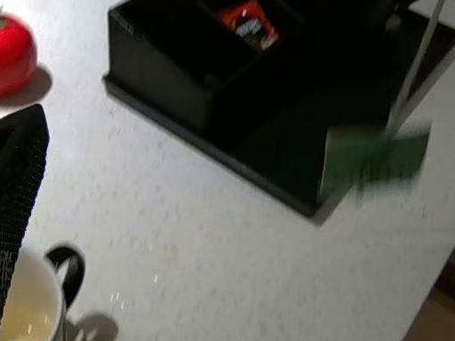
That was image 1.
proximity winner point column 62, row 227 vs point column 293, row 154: point column 62, row 227
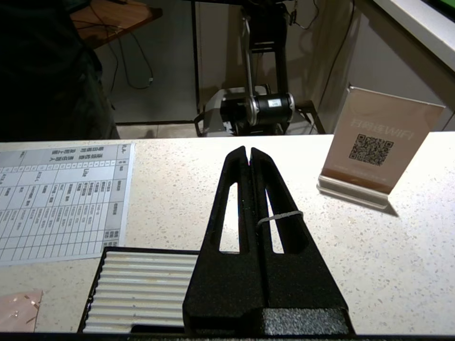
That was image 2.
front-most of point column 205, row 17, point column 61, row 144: point column 61, row 144
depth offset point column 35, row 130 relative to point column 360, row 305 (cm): 24.5
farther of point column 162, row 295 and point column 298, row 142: point column 298, row 142
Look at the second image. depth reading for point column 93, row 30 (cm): 94.7
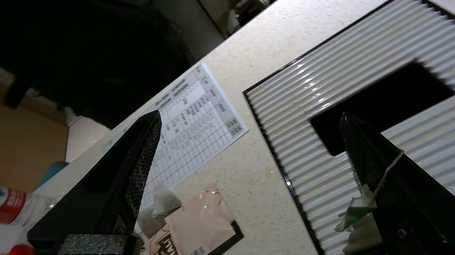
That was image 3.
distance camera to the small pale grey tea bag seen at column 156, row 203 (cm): 35.1
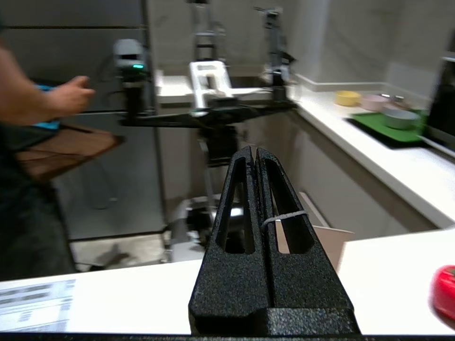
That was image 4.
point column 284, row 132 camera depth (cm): 167.3
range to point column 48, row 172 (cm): 94.3
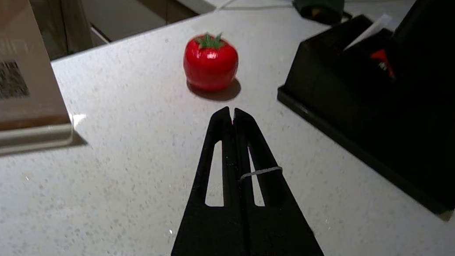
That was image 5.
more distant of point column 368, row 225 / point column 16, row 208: point column 368, row 225
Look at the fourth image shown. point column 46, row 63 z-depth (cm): 135.4
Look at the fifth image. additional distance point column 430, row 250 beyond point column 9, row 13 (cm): 7.9
